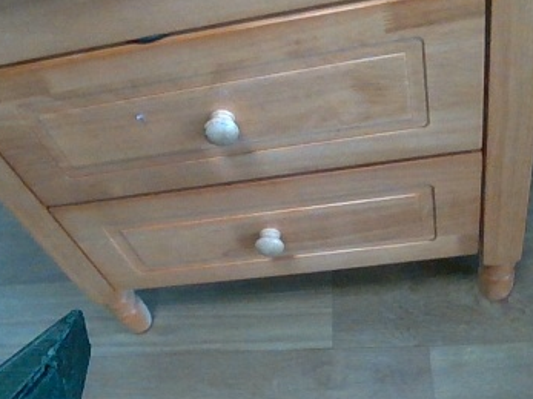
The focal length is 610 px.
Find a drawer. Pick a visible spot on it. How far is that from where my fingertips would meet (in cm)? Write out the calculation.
Where the fingertips would meet: pixel (324, 325), depth ≈ 10.0 cm
Drawer: pixel (413, 211), depth ≈ 52.3 cm
Forward = object depth − fingertip depth = 52.3 − 10.0 = 42.3 cm
Right of the fingertips ≈ 10.9 cm
Down from the fingertips ≈ -0.3 cm
Distance = √(forward² + right² + down²) = √(42.3² + 10.9² + (-0.3)²) = 43.7 cm
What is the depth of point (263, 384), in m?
0.65
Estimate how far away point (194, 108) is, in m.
0.44
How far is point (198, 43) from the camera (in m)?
0.40
